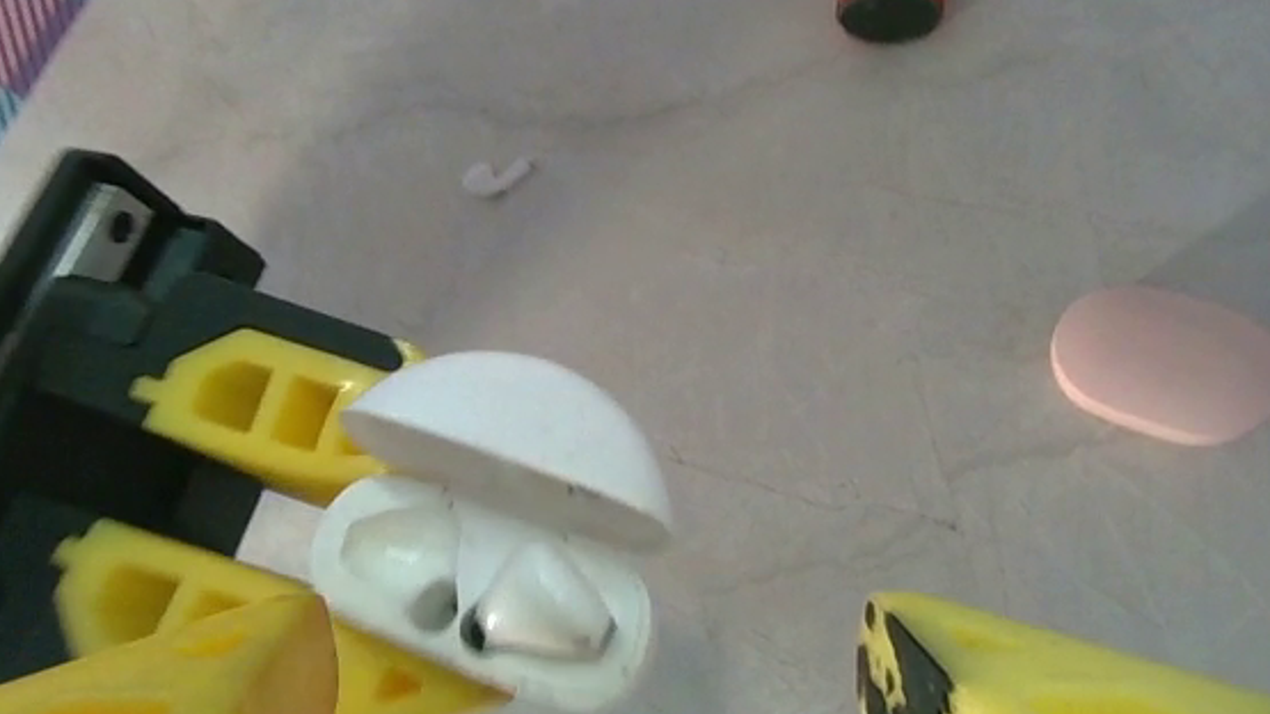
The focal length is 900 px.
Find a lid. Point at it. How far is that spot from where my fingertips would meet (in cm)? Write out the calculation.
Where the fingertips would meet: at (593, 642), depth ≈ 9.3 cm
Lid: at (511, 431), depth ≈ 11.2 cm
Forward = object depth − fingertip depth = 11.2 − 9.3 = 1.9 cm
Right of the fingertips ≈ -1.0 cm
Down from the fingertips ≈ -1.9 cm
Total distance = √(forward² + right² + down²) = √(1.9² + (-1.0)² + (-1.9)²) = 2.9 cm
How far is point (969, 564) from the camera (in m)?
0.288
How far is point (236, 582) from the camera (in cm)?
12.7
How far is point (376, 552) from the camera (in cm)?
12.2
